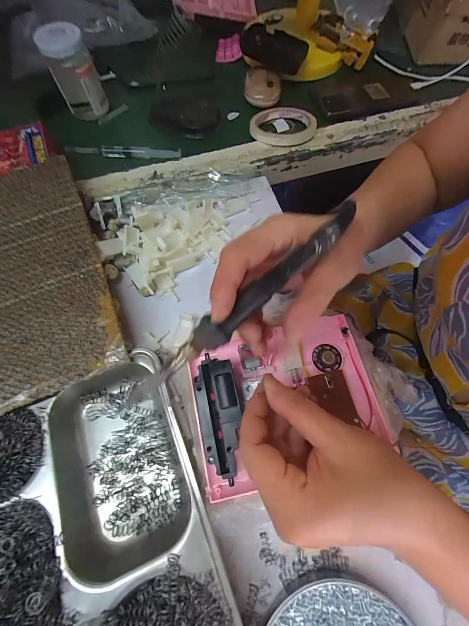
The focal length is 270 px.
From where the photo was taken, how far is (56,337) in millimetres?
252

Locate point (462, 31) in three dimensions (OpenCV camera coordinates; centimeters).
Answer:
(38.1, -47.0, 44.5)

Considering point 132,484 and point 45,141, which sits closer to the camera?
point 132,484

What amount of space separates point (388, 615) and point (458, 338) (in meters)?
0.23

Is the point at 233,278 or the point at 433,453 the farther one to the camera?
the point at 433,453

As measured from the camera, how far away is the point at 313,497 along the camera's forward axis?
5.48 inches

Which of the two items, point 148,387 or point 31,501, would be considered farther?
point 148,387

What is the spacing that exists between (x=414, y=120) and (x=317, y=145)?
0.559ft

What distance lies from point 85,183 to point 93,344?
0.24 meters

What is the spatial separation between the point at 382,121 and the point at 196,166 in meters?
0.30

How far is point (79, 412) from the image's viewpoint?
0.882 feet

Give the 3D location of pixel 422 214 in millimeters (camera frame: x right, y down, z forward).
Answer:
(228, -119, 324)

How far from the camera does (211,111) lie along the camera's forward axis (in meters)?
0.44

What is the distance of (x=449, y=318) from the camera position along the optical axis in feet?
0.73

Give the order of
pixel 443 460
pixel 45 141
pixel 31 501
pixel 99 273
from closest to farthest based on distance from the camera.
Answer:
1. pixel 31 501
2. pixel 99 273
3. pixel 443 460
4. pixel 45 141

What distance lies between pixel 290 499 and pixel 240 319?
0.10 meters

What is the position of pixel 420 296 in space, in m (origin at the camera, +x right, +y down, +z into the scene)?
(0.225, -0.020, 0.323)

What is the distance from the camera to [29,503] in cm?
21.3

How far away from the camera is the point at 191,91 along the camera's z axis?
46.7 centimetres

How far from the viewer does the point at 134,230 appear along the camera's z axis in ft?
1.10

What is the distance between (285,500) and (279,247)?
0.475ft

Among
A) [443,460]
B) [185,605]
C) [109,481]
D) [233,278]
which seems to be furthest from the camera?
[443,460]

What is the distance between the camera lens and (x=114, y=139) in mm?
445
